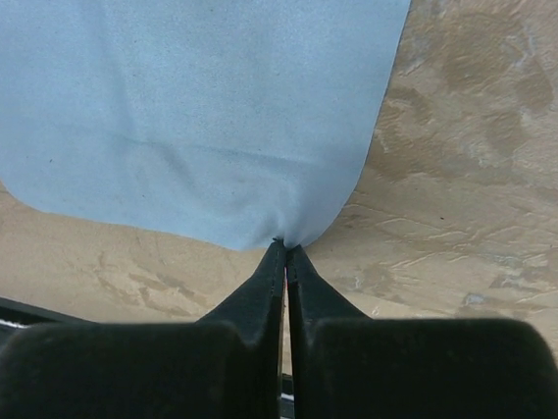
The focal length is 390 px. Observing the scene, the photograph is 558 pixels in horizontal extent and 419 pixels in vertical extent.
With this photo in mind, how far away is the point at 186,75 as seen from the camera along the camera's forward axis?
104 mm

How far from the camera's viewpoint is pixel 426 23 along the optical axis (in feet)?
0.28

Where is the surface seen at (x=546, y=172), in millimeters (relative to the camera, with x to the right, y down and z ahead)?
(75, -10, 104)

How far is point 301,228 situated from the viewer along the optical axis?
5.43 inches

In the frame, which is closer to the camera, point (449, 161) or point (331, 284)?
point (449, 161)

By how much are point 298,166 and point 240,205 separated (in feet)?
0.09

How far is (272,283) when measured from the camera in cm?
10.6

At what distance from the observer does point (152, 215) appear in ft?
0.49

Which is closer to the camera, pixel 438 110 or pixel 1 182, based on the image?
pixel 438 110

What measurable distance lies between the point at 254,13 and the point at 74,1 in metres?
0.05

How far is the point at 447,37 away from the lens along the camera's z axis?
3.36 inches

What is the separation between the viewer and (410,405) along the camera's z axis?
30 mm

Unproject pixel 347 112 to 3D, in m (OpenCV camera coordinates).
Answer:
(0.018, -0.026, 0.103)

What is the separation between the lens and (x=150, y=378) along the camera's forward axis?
32 millimetres

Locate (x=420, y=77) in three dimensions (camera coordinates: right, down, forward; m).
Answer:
(0.035, -0.032, 0.093)

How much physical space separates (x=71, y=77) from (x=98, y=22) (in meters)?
0.02

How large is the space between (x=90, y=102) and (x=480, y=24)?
10.6cm

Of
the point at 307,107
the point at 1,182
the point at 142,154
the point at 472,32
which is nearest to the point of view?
the point at 472,32

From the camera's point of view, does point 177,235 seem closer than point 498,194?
No

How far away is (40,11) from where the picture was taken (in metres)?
0.10

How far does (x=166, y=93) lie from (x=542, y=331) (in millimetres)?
172

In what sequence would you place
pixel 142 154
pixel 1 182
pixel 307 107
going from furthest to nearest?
pixel 1 182
pixel 142 154
pixel 307 107

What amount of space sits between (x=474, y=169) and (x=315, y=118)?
0.05 meters
